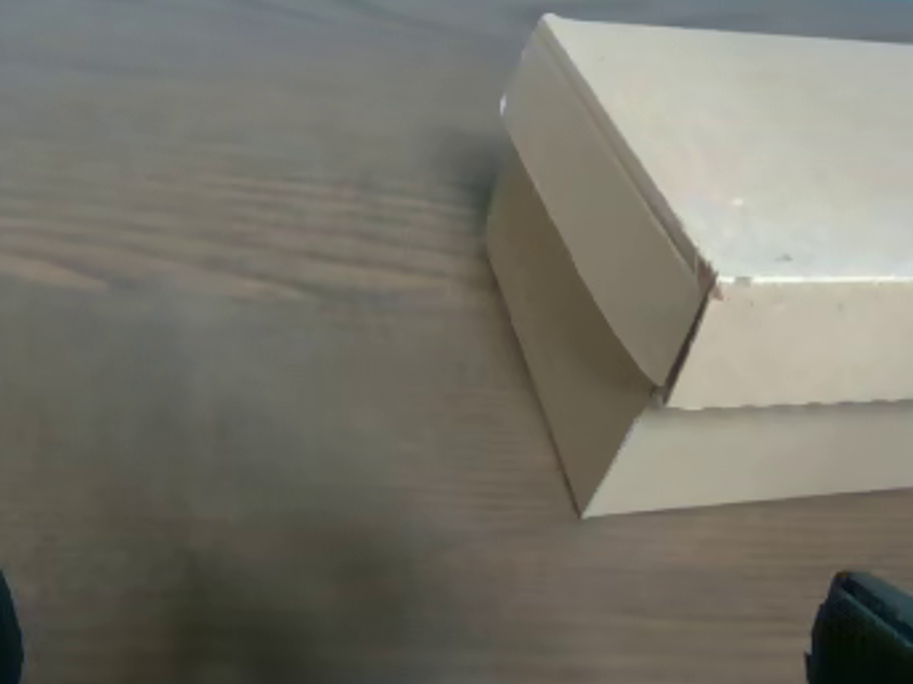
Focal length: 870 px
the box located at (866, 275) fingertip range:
16.0 centimetres.
